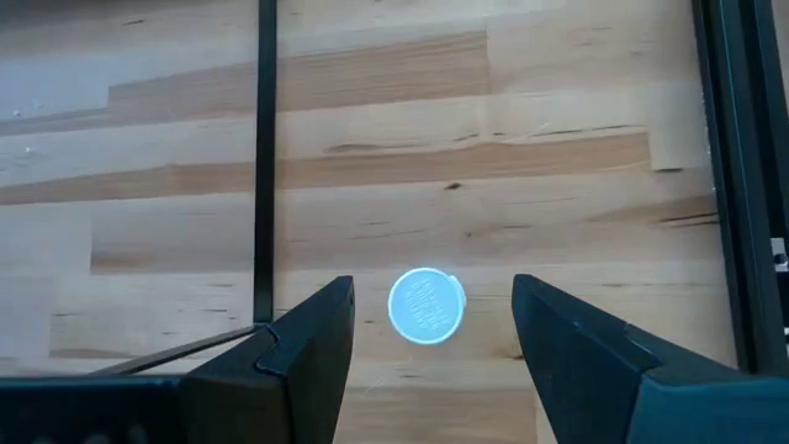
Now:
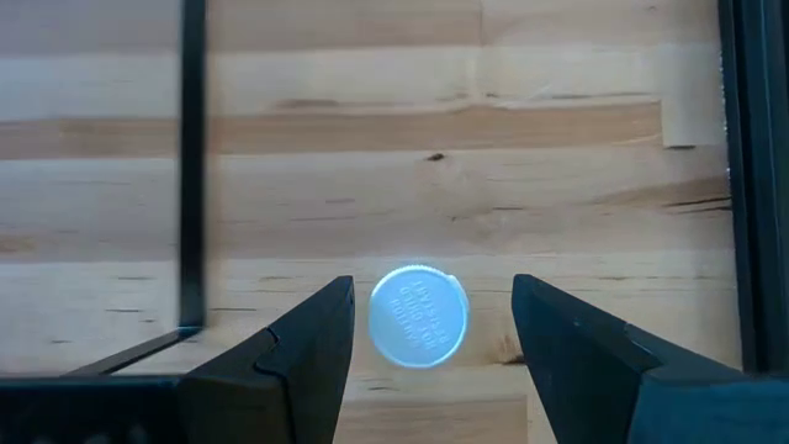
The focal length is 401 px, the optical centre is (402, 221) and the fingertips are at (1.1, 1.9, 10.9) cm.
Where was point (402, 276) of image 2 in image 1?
[415, 274]
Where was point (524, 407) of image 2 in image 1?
[532, 397]
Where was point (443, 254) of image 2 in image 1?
[460, 265]
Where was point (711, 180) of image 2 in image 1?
[699, 198]
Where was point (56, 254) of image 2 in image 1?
[162, 268]
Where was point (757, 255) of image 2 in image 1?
[741, 263]
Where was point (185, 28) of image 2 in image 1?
[259, 94]
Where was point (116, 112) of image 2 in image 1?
[211, 160]
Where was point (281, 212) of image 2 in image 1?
[332, 233]
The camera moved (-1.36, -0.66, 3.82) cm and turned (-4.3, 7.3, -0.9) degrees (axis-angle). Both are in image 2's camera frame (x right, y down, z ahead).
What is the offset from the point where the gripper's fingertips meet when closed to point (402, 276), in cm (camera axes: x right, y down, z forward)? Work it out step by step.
Same point in image 1: (415, 274)
Lens distortion: small
Without the rotation = (415, 274) rotated by (4.3, -7.3, 0.9) degrees = (363, 244)
Disparity in x = 363 - 402 = -39 px
Pixels from centre = 363 - 402 = -39 px
Depth = (focal length · move right - pixels from centre · move ahead) / disparity = (401 · (-1.36) - (-39) · 3.82) / (-39) = (-545.36 - (-148.98)) / (-39) = -396.38 / (-39) = 10.2 cm
Right of the camera = (x - centre x) · depth / focal length = (402 - 402) · 10.2 / 401 = 0.0 cm
Down from the camera = (y - centre y) · depth / focal length = (276 - 221) · 10.2 / 401 = 1.4 cm
From the fingertips = (right, down, depth) - fingertips = (0.0, 1.4, 10.2) - (1.1, 1.9, 10.9) = (-1.1, -0.5, -0.7) cm
Would the fingertips close on that exact spot? yes
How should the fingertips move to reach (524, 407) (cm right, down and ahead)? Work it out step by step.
Same point in image 1: (532, 397)
Lens distortion: small
Without the rotation = (532, 397) rotated by (4.3, -7.3, 0.9) degrees = (472, 359)
Disparity in x = 472 - 524 = -52 px
Pixels from centre = 472 - 402 = 70 px
Depth = (focal length · move right - pixels from centre · move ahead) / disparity = (401 · (-1.36) - 70 · 3.82) / (-52) = (-545.36 - 267.4) / (-52) = -812.76 / (-52) = 15.6 cm
Right of the camera = (x - centre x) · depth / focal length = (524 - 402) · 15.6 / 401 = 4.7 cm
Down from the camera = (y - centre y) · depth / focal length = (407 - 221) · 15.6 / 401 = 7.2 cm
From the fingertips = (right, down, depth) - fingertips = (4.7, 7.2, 15.6) - (1.1, 1.9, 10.9) = (3.6, 5.3, 4.7) cm
Would the fingertips close on that exact spot? no
